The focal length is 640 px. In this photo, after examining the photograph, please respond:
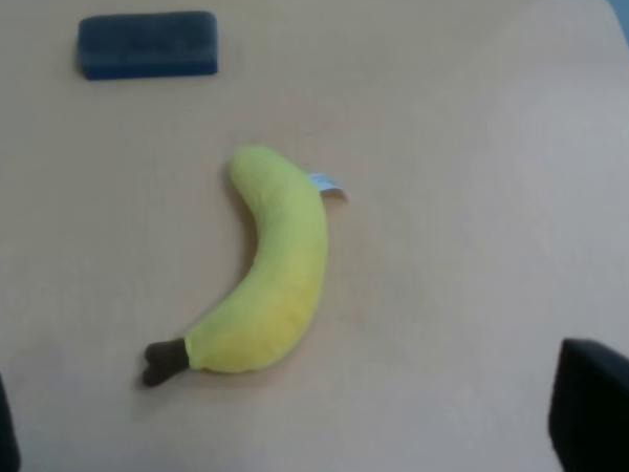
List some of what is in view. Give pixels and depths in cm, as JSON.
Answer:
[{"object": "dark block", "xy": [148, 45], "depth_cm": 52.1}, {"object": "table", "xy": [485, 145], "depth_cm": 50.2}, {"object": "banana", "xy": [284, 282], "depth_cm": 37.4}]

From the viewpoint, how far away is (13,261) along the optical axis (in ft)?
1.390

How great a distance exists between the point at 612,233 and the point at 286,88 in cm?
27.2

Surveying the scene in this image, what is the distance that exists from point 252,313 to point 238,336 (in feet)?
0.049

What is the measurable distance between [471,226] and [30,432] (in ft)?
1.009

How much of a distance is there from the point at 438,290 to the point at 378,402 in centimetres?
9.0

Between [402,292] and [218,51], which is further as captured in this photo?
[218,51]

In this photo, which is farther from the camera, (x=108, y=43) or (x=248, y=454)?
(x=108, y=43)

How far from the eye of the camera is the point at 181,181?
0.469 meters

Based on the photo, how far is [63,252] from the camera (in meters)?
0.430

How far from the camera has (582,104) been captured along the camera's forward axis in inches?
20.99

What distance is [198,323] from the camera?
37.5 cm

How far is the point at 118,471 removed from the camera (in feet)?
1.146

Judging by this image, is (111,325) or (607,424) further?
(111,325)

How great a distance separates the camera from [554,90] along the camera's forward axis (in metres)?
0.541

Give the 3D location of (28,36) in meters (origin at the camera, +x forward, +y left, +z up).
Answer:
(0.553, 0.239, 0.167)

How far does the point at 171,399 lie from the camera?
37.4cm

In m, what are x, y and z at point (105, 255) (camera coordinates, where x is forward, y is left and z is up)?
(0.429, 0.138, -0.013)
